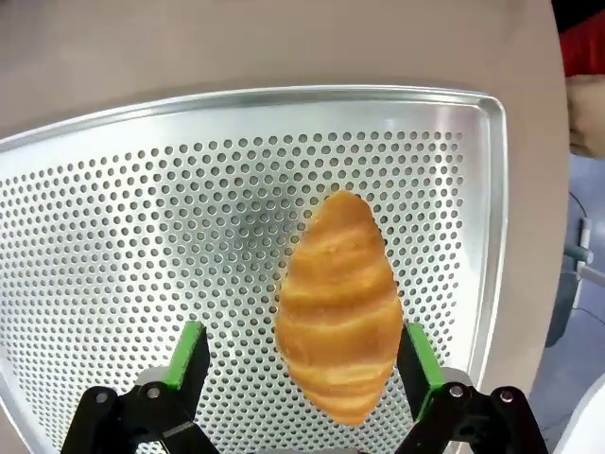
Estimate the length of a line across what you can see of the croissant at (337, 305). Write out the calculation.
Physical size ≈ 6.4 cm
Opposite edges: (280, 294), (401, 319)
Size in the image = sqrt((401 - 280)^2 + (319 - 294)^2) = 124 px
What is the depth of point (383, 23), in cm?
17.3
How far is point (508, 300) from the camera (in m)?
0.226
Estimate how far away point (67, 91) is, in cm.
15.8
